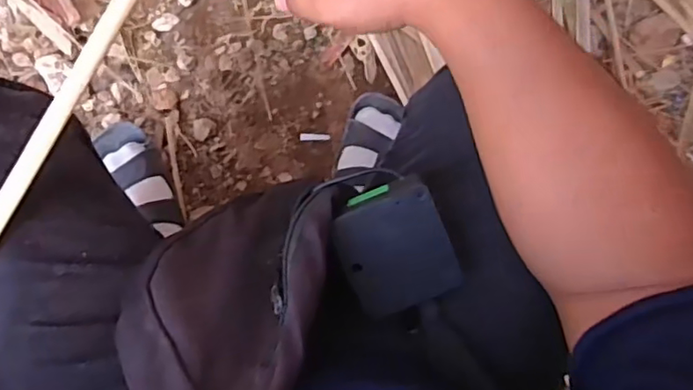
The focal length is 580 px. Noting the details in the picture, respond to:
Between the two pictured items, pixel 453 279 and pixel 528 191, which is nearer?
pixel 528 191

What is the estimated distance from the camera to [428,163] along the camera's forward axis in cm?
42.7

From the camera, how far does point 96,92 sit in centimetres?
76.3

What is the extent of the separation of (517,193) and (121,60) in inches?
23.13

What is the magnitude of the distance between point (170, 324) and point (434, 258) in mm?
169

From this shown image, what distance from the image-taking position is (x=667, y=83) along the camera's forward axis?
82.0cm

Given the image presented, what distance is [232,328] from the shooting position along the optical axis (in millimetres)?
343

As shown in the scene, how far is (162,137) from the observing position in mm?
767

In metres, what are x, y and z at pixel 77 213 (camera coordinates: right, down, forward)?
(-0.191, 0.013, 0.412)

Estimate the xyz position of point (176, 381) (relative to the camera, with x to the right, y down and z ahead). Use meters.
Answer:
(-0.091, 0.100, 0.310)

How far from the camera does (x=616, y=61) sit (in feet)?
2.702

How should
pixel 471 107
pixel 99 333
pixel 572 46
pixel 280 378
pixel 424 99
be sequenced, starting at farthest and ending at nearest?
pixel 424 99 > pixel 99 333 > pixel 471 107 > pixel 572 46 > pixel 280 378

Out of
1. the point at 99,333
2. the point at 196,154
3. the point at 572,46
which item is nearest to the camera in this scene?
the point at 572,46

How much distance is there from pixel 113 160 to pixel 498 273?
524 mm

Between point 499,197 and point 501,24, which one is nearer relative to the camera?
point 501,24

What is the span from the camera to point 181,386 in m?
0.305

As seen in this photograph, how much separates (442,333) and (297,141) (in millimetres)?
451

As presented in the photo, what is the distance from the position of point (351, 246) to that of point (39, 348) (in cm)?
21.4

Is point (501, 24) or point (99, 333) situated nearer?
point (501, 24)

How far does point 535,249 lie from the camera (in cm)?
36.2

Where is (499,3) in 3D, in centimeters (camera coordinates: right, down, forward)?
(8.4, -10.5, 31.7)

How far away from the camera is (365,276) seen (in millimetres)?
385

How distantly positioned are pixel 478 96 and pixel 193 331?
0.215 m
